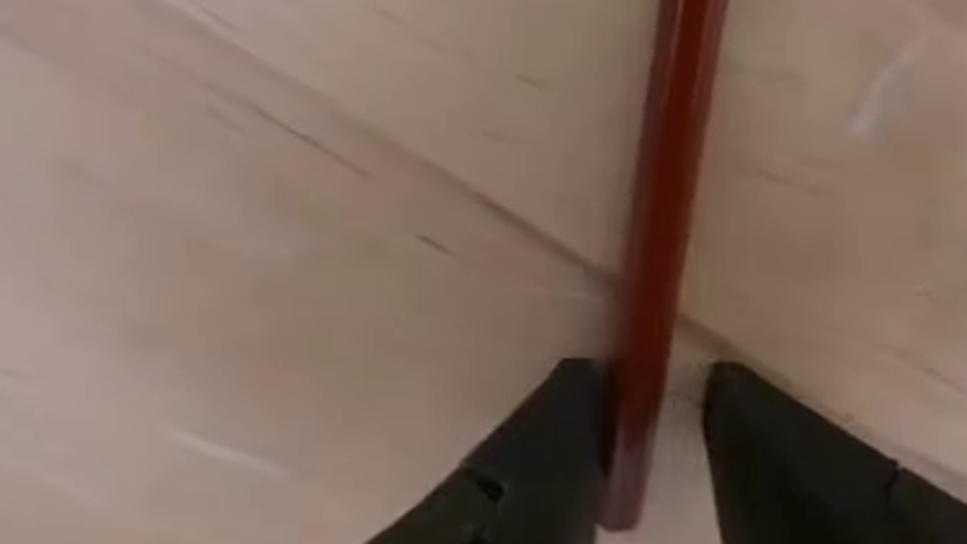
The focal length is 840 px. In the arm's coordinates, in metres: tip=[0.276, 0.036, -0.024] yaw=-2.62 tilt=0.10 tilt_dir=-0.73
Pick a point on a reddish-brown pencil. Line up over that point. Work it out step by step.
Reddish-brown pencil: at (666, 117)
Where the gripper would land: (664, 390)
Error right in the image ≈ -0.002 m
Error up in the image ≈ 0.038 m
Image right, in the arm's axes = (cos(yaw), sin(yaw)) = (cos(-2.62), sin(-2.62)) = (-0.867, -0.498)
Image up, in the arm's axes = (-sin(yaw), cos(yaw)) = (0.498, -0.867)
Move = error right × image right + error up × image up = -0.002 × (-0.867, -0.498) + 0.038 × (0.498, -0.867) = (0.021, -0.032) m
Target = tip + move = (0.276, 0.036) + (0.021, -0.032) = (0.297, 0.004) m
Distance to move = √(0.021² + (-0.032)²) = 0.038 m
Lined up before the move (within 0.02 m)? 0.038 ≥ 0.02, so no
